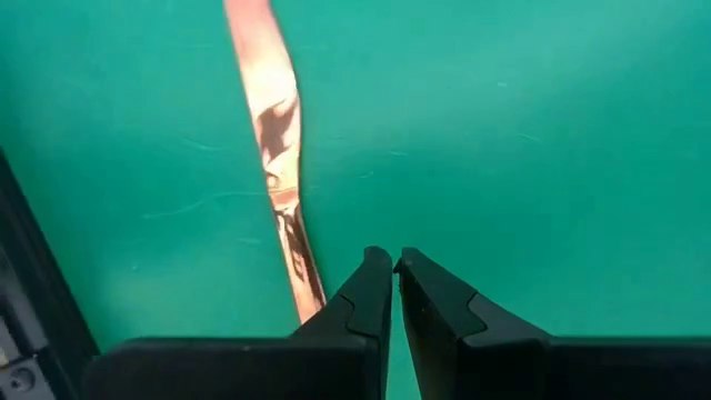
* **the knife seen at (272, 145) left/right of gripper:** Left.
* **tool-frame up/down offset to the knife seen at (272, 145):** 2.9 cm up.
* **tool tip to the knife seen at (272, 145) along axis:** 4.3 cm.
